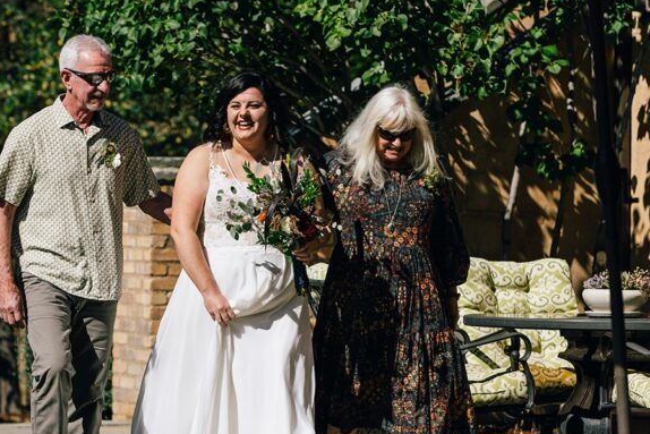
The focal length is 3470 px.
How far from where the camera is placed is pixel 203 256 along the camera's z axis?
15148 millimetres

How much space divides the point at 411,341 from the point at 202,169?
1.20 metres

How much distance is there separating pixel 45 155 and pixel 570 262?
1134cm

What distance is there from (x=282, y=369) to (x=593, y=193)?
10663 mm

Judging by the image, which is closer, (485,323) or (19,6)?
(485,323)

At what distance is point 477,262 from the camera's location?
2114 centimetres

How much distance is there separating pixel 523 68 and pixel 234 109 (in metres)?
7.42

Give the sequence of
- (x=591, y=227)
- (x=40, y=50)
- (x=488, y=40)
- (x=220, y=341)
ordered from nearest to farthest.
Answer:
1. (x=220, y=341)
2. (x=488, y=40)
3. (x=591, y=227)
4. (x=40, y=50)

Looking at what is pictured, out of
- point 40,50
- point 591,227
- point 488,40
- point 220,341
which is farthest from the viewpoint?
point 40,50

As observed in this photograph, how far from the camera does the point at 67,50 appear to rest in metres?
14.7

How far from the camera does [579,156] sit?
2310cm

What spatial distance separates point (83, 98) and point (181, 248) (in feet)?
2.66

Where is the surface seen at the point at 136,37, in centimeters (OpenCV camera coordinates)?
(-123, -117, 2264)

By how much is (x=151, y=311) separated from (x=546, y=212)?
3683mm

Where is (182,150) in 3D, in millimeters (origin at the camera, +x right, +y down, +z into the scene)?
(-1388, -653, 33889)

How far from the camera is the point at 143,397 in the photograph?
1557 centimetres

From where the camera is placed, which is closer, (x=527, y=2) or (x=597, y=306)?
(x=597, y=306)

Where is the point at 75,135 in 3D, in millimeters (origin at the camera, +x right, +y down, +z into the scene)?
(-1078, -352, 14966)

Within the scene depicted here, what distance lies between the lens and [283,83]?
958 inches

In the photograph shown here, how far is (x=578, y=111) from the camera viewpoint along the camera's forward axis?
25173 millimetres

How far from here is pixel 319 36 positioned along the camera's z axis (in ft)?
77.4

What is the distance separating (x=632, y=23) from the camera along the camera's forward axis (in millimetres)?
23028

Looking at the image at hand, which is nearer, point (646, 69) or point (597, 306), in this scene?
point (597, 306)
